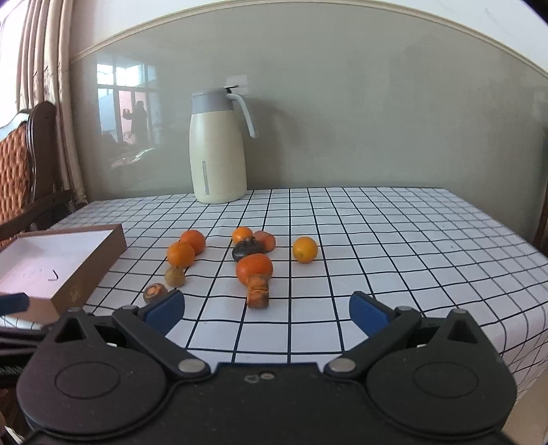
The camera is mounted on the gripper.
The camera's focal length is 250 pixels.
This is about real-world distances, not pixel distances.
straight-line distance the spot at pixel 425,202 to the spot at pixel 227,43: 65.0 cm
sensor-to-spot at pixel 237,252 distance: 34.0 cm
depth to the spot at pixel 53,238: 37.8 cm
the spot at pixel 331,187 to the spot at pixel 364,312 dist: 58.2 cm
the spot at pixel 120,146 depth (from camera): 67.7 cm
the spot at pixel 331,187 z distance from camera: 65.9 cm
